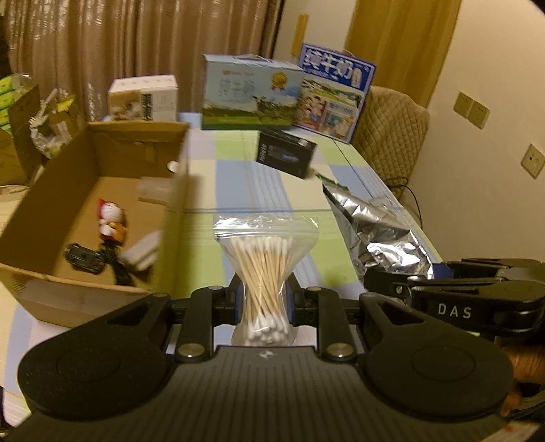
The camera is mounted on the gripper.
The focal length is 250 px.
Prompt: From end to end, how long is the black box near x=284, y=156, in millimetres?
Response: 125 millimetres

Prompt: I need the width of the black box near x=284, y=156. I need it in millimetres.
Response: 87 millimetres

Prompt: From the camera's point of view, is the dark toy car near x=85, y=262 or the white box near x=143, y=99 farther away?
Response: The white box

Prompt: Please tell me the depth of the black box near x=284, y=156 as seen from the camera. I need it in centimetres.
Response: 55.4 centimetres

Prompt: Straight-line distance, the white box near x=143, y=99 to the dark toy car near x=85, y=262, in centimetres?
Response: 42.9 centimetres

